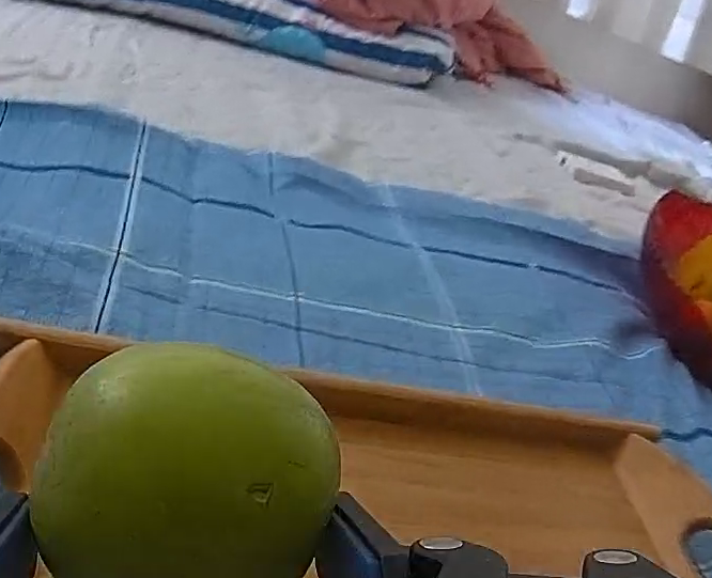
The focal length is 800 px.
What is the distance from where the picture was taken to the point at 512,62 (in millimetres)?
1543

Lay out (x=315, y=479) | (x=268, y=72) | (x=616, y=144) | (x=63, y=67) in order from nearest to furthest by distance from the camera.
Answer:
(x=315, y=479), (x=63, y=67), (x=268, y=72), (x=616, y=144)

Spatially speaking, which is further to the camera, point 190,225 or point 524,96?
point 524,96

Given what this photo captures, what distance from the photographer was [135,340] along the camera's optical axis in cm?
37.7

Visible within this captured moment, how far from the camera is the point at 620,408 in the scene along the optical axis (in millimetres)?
500

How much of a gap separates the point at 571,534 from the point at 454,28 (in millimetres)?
1187

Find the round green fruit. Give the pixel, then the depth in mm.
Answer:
[186, 491], 118 mm

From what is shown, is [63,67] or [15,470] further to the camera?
[63,67]

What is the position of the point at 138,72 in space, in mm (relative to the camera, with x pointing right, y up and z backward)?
(-228, 237, -819)

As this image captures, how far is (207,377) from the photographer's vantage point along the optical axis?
12.8cm

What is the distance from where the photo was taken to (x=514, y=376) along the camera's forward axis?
1.608 feet

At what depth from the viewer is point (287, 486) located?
0.12 metres

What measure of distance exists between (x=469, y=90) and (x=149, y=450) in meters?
1.24

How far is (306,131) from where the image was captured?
2.627 feet

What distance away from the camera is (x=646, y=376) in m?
0.55

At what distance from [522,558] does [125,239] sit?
0.938 ft

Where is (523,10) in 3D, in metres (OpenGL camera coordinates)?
(0.396, 0.617, -1.697)

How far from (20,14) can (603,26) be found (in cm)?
133.1
